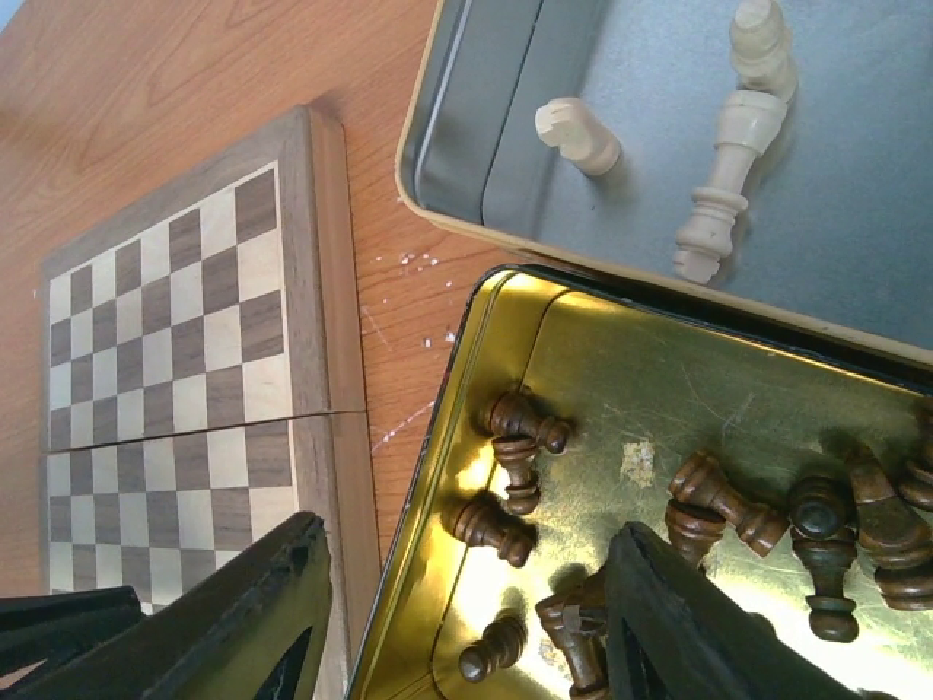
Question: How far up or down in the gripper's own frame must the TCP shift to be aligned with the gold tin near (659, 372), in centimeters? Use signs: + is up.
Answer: -2.1

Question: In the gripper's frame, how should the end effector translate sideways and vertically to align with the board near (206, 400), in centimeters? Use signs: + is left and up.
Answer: (13.5, -8.4)

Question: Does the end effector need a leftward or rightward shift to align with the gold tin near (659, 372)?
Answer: right

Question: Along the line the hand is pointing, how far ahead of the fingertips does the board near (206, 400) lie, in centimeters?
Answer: 17.1

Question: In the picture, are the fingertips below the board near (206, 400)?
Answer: yes

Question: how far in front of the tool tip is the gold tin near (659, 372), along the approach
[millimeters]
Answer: 92

